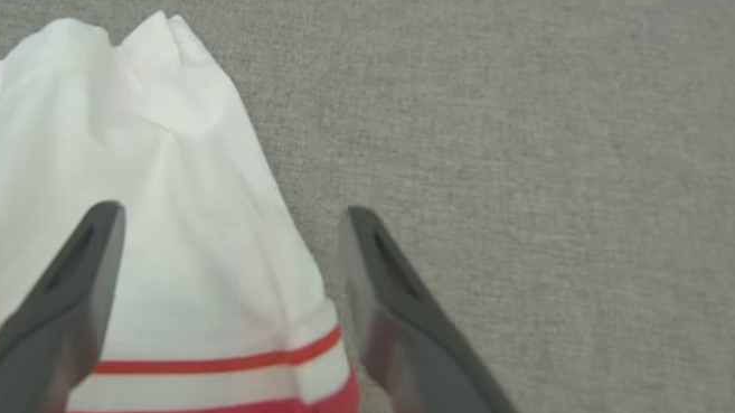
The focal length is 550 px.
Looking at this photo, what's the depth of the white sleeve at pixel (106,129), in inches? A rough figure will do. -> Somewhere near 6 inches.
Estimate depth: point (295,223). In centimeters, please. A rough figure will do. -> It's 17 centimeters away.
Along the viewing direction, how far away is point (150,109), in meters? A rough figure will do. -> The camera is 0.16 meters from point (150,109).
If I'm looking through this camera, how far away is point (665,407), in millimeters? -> Looks like 179 millimeters.
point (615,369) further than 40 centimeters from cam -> nope
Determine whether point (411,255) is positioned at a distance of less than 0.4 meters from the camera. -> yep
